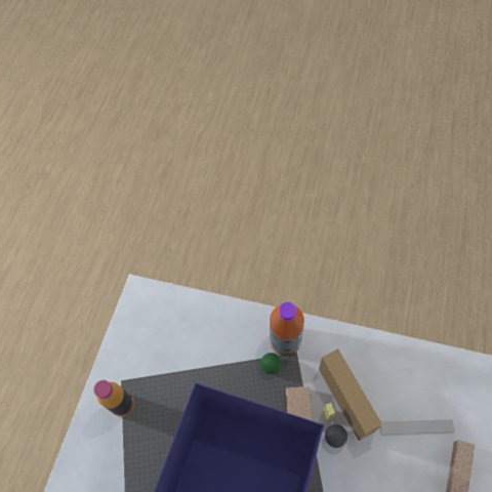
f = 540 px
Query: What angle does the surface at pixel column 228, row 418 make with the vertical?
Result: Approximately 89 degrees.
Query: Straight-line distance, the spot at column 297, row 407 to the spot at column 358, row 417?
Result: Approximately 12.7 cm.
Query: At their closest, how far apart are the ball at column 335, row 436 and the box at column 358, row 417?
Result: Approximately 1.5 cm.
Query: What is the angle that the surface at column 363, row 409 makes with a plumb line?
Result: Approximately 90 degrees.
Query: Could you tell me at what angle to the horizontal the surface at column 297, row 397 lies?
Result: Approximately 0 degrees.
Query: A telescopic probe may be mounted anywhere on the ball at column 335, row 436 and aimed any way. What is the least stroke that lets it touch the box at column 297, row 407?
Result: Approximately 2.8 cm.
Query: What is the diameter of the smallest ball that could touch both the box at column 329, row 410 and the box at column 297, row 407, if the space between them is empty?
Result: Approximately 2.4 cm.
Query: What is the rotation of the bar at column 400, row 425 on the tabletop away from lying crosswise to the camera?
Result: Approximately 1 degree.
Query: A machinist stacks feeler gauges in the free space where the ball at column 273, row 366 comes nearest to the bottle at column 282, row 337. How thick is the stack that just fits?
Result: Approximately 0.8 cm.
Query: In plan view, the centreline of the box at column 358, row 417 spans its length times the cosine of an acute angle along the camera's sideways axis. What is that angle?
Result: Approximately 64 degrees.
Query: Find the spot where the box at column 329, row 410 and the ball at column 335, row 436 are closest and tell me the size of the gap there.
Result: Approximately 1.2 cm.
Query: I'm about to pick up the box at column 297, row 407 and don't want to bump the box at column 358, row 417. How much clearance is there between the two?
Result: Approximately 3.7 cm.
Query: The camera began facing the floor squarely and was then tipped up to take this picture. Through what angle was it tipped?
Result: Approximately 28 degrees.
